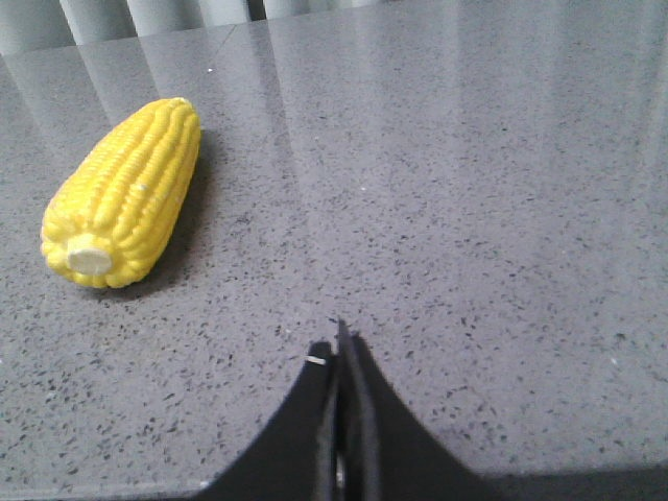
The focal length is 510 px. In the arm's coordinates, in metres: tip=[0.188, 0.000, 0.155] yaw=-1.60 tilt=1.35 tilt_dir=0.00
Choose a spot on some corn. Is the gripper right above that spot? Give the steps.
Corn: pixel (110, 218)
Spot straight below the gripper: (371, 495)
Error right in the image ≈ -0.094 m
Error up in the image ≈ 0.099 m
Image right, in the arm's axes = (cos(yaw), sin(yaw)) = (cos(-1.60), sin(-1.60)) = (-0.029, -1.000)
Image up, in the arm's axes = (-sin(yaw), cos(yaw)) = (1.000, -0.029)
Move = error right * image right + error up * image up = -0.094 * (-0.029, -1.000) + 0.099 * (1.000, -0.029) = (0.102, 0.091) m
New position = tip + move = (0.188, 0.000) + (0.102, 0.091) = (0.290, 0.091) m
Length of the move = sqrt(0.102^2 + 0.091^2) = 0.137 m
Lined up (within 0.02 m)? 0.137 >= 0.02, so no
